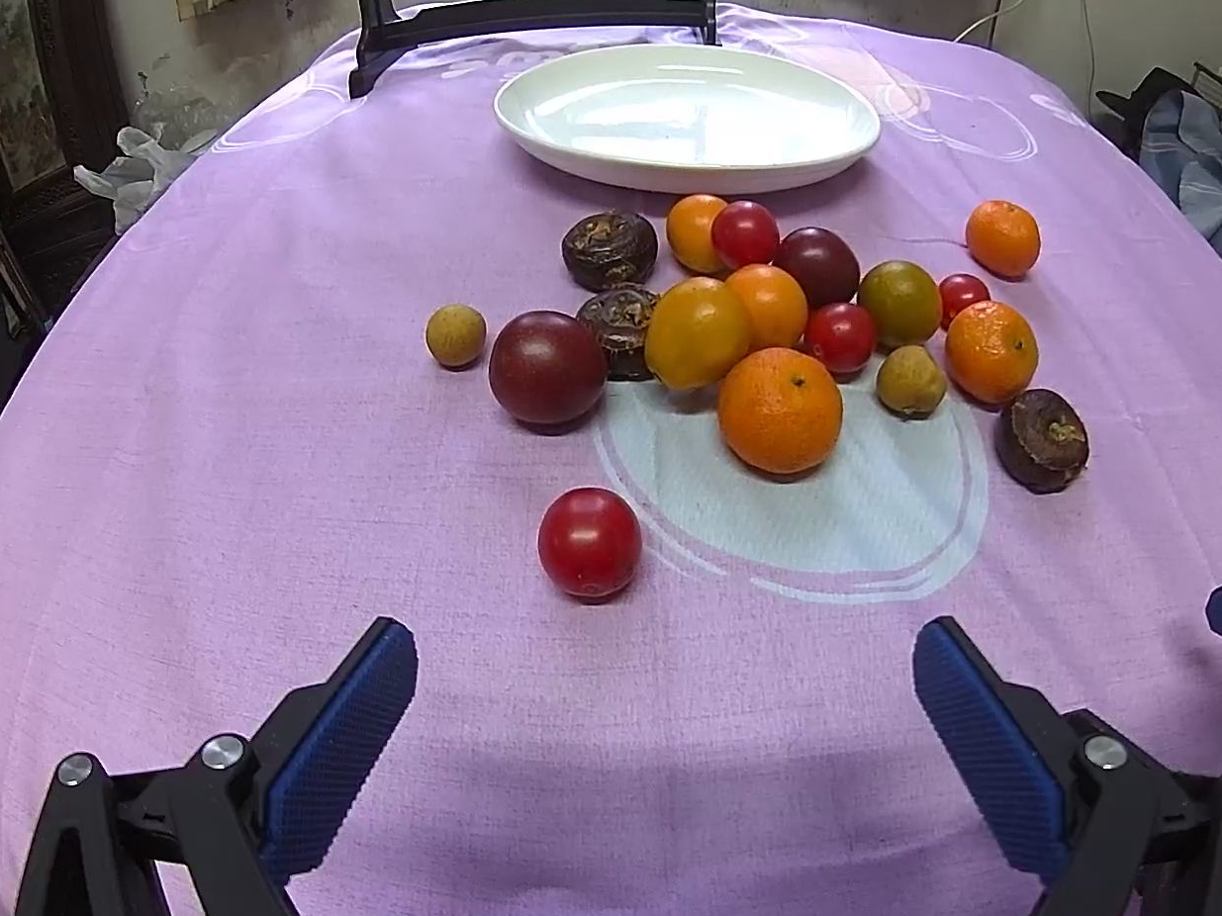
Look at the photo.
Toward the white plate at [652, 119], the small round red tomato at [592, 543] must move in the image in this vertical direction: up.
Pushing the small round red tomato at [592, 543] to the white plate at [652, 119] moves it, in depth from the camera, farther
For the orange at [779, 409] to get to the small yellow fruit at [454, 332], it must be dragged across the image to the left.
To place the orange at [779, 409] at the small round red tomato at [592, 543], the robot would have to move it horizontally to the left in the image.
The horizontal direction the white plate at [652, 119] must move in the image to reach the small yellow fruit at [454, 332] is left.
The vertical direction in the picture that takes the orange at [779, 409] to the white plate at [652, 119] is up.
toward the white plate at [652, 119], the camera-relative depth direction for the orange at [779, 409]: farther
